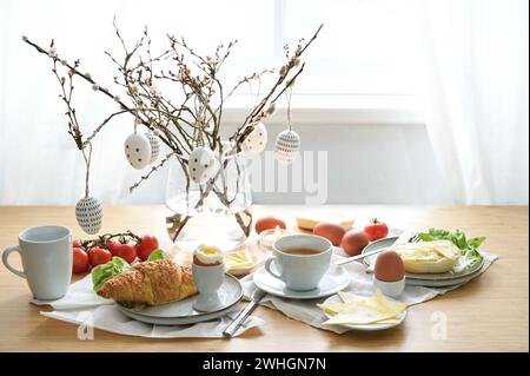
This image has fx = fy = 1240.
(1) Estimate how far the white paper napkin near 355,287 lies from the clear glass vase near 210,206 in the physical scene. Report lengths in metres. A rough figure will do.
Solution: 0.3m.
(2) how far between the white plate with cheese near 423,276 and the gray ceramic plate near 187,309
Report lengths in metres. A rough figure will do.
Solution: 0.4m.
(3) How far from the croissant near 151,283 is the point at 220,20, in metres? A rough figure will do.
Solution: 1.1m.
(4) depth of the clear glass vase
Report lengths in metres. A rough figure will do.
Solution: 2.1m.
(5) At what distance from the camera does the point at 317,137 appear, in metres? A rough figure will do.
Solution: 2.8m.
(6) How far is the gray ceramic plate near 187,309 from where the picture was taken, in metres? A rough figure will do.
Solution: 1.9m.
